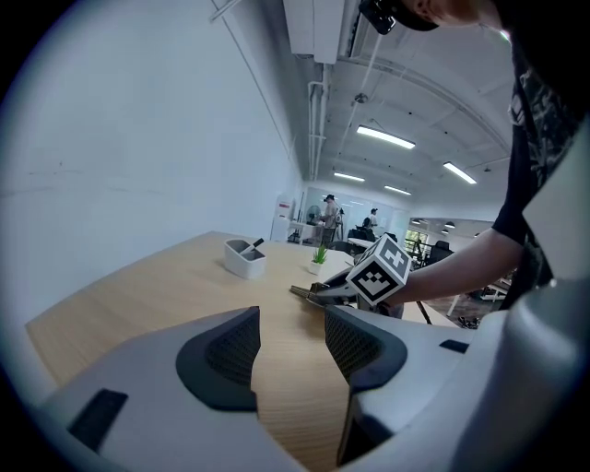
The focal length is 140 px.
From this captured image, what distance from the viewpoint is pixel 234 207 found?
4.029ft

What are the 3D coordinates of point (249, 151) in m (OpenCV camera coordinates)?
(-0.449, -0.859, 1.226)

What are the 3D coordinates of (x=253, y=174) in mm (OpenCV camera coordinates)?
(-460, -700, 1440)

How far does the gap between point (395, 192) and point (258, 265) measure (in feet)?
19.56

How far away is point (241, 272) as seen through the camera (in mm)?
396

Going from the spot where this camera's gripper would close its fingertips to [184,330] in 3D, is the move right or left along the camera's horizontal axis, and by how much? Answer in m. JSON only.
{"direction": "left", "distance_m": 0.071}

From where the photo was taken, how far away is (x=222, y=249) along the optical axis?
59.9cm

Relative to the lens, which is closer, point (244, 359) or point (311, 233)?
point (244, 359)

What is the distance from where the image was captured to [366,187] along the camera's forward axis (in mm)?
4742

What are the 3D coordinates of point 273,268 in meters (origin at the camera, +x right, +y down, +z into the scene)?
(-0.079, 0.119, 0.512)

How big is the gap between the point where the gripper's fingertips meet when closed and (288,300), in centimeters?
25.2

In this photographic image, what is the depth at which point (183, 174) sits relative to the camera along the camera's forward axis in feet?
1.96

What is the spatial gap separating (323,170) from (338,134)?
1.69m

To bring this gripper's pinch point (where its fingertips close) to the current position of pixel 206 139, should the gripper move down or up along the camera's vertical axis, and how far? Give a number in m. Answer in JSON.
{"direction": "up", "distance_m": 0.662}

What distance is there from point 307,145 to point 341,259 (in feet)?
13.57

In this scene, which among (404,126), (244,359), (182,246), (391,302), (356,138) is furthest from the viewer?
(356,138)

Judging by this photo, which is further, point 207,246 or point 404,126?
point 404,126

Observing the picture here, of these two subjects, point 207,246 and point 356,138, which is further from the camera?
point 356,138

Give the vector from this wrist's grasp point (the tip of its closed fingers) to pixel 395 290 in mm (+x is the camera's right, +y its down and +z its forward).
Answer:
(138, 24, 59)

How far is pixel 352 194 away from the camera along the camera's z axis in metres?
4.87

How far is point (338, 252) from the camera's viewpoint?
102.6cm

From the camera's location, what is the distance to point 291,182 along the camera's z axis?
3.69 meters

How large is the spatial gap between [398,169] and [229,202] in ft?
19.16

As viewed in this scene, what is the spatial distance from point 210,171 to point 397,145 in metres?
4.77

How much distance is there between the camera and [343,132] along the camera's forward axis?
3393mm

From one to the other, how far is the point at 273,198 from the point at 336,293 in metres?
2.37

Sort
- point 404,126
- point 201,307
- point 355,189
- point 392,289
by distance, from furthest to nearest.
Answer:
point 355,189, point 404,126, point 201,307, point 392,289
